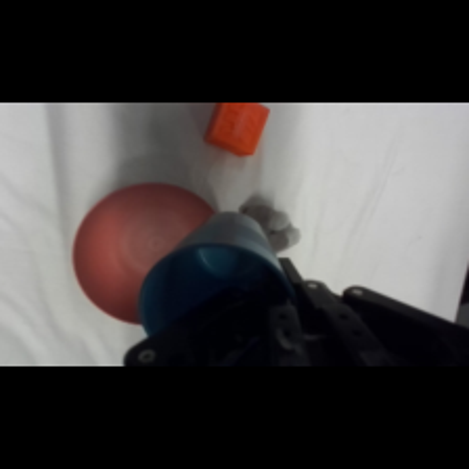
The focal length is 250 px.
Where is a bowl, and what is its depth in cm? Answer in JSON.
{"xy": [124, 250], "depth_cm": 33.4}
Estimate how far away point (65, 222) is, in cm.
31.6
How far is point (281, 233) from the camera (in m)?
0.34
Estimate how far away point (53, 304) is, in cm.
33.7
